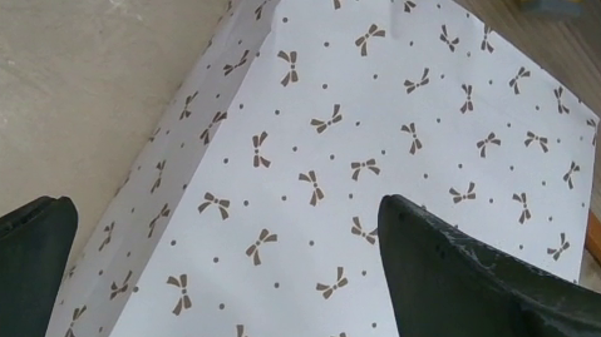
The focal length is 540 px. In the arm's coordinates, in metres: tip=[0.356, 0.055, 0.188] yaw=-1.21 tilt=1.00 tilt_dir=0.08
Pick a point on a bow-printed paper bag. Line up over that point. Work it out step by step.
Bow-printed paper bag: at (358, 97)
Where the gripper would land: (115, 189)
Gap right in the picture: about 0.109 m
Gap up in the picture: about 0.049 m
Picture right, in the arm's axes = (cos(yaw), sin(yaw)) = (cos(-1.21), sin(-1.21)) = (0.353, -0.936)
Picture up, in the arm's axes = (-sin(yaw), cos(yaw)) = (0.936, 0.353)
Move = gap right * picture right + gap up * picture up = 0.109 * (0.353, -0.936) + 0.049 * (0.936, 0.353) = (0.084, -0.085) m
Target = tip + move = (0.356, 0.055) + (0.084, -0.085) = (0.440, -0.030) m
Distance to move = sqrt(0.084^2 + (-0.085)^2) = 0.120 m
Lined up before the move (within 0.02 m)? 0.120 >= 0.02, so no
